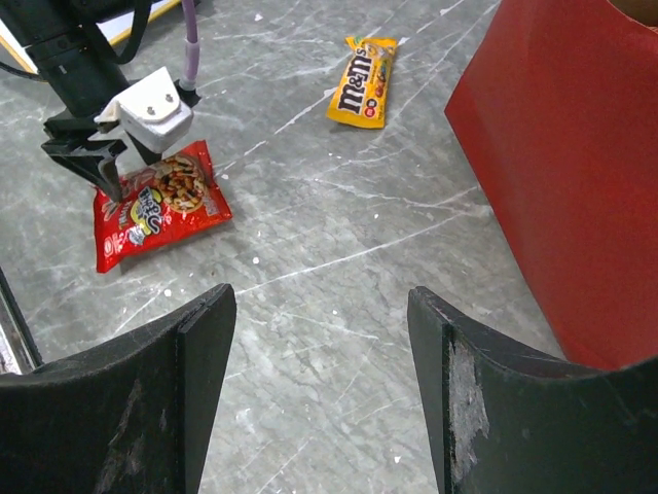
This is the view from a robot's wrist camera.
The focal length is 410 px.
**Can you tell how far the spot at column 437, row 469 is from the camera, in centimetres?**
10.9 centimetres

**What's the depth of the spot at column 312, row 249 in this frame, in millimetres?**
410 millimetres

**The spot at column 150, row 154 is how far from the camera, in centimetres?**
44.0 centimetres

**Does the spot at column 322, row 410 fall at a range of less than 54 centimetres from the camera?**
Yes

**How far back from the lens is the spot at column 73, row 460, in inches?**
2.4 inches

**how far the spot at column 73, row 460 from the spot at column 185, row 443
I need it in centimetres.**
4.3 centimetres

